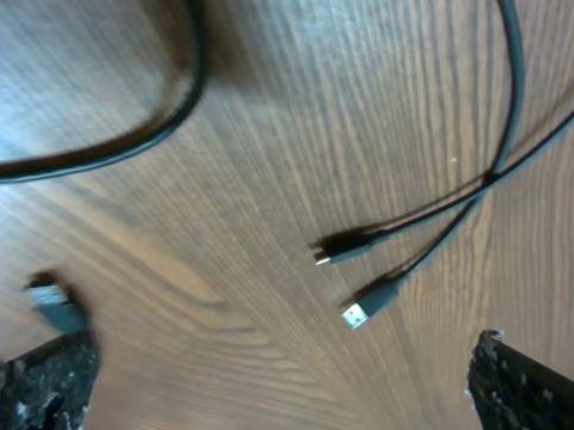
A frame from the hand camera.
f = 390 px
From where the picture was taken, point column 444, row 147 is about 18 centimeters away.
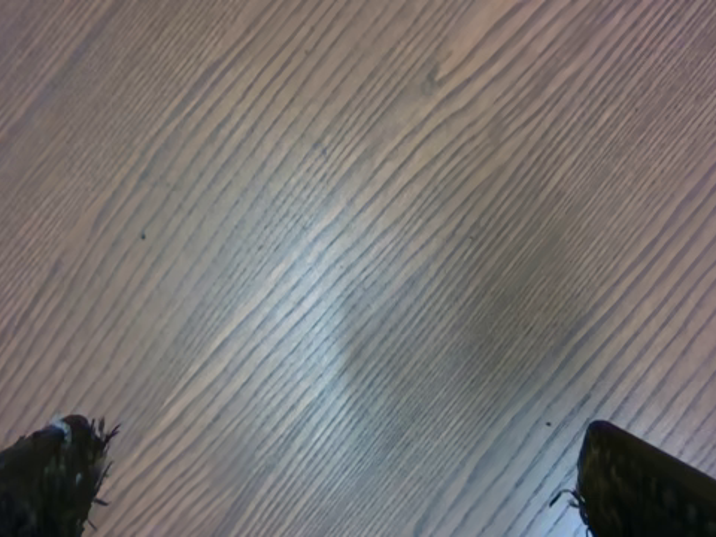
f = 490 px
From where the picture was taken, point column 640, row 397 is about 29 centimeters away.
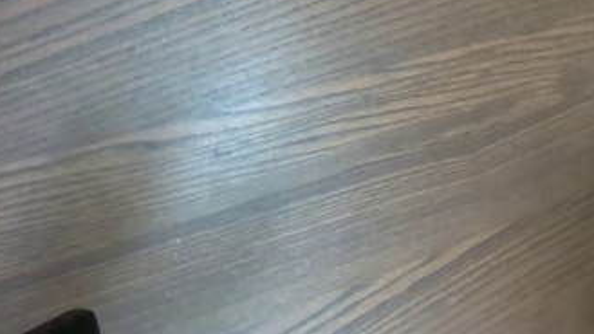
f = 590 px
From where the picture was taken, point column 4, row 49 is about 43 centimeters away.
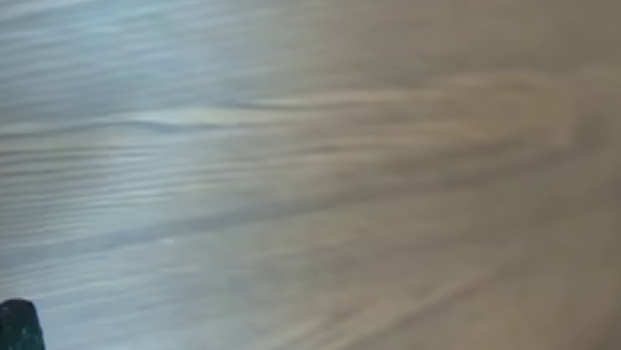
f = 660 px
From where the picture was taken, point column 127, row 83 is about 41 centimeters away.
